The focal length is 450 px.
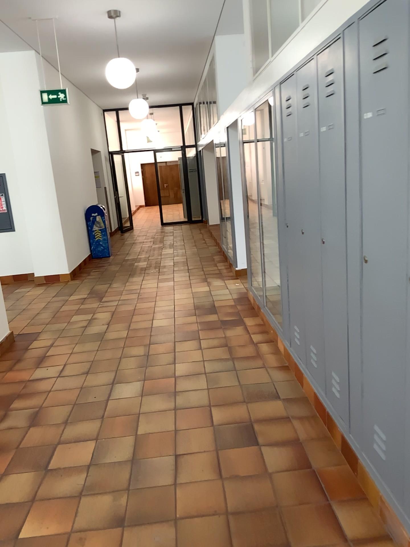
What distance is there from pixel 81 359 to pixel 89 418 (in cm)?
109

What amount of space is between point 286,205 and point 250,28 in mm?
2008

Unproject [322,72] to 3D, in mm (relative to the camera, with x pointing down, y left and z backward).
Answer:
(-1015, -617, -2367)

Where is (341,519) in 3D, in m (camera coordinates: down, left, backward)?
(1.15, -0.63, -2.07)

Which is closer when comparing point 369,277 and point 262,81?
point 369,277

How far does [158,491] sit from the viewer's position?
7.73 feet

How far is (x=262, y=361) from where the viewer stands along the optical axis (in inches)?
151

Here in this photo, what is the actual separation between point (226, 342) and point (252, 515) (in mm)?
2207

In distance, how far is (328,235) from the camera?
2449 mm

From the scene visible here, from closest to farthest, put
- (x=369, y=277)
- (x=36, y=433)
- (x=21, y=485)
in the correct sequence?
1. (x=369, y=277)
2. (x=21, y=485)
3. (x=36, y=433)

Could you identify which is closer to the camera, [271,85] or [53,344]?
[271,85]

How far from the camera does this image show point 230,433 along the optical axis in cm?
281

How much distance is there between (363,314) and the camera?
2090mm

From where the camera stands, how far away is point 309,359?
3.11 meters

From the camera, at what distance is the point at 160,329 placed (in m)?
4.75

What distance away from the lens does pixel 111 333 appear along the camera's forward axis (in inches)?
186

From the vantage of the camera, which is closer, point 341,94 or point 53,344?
point 341,94

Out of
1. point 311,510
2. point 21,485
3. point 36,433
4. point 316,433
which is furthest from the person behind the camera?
point 36,433

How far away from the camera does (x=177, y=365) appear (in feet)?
12.7

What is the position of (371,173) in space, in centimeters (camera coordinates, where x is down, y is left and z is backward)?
(-39, -69, -186)

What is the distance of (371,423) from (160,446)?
49.9 inches

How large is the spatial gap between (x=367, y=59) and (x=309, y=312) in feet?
5.35

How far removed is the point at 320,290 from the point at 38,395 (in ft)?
7.51
